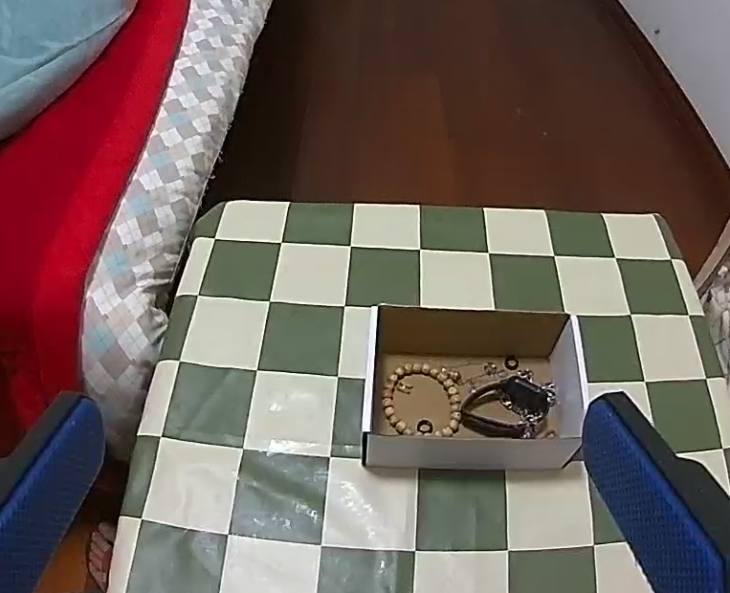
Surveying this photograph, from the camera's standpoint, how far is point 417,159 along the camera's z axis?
136.8 cm

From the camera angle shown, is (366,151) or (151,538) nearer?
(151,538)

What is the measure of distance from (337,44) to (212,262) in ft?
4.33

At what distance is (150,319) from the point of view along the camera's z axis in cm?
57.0

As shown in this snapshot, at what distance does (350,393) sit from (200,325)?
16.2 centimetres

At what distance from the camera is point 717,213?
4.241 feet

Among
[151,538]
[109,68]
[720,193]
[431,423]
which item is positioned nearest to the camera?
[151,538]

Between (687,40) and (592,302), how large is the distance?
129.7 cm

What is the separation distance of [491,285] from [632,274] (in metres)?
0.17

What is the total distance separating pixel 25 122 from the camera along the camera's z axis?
653mm

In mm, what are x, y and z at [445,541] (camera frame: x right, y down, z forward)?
(65, 197, 438)

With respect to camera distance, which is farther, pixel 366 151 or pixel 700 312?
pixel 366 151

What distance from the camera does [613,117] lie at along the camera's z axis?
4.935 ft

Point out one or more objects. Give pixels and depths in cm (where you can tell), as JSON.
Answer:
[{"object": "wooden bead bracelet", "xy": [422, 401]}, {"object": "cardboard box", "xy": [475, 389], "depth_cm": 51.9}]

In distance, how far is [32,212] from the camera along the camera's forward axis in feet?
1.86

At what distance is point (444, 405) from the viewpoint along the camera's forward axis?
0.51 meters

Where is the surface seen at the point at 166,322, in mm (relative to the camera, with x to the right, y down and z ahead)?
(-207, 31, 592)

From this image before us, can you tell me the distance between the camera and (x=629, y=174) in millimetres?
1362
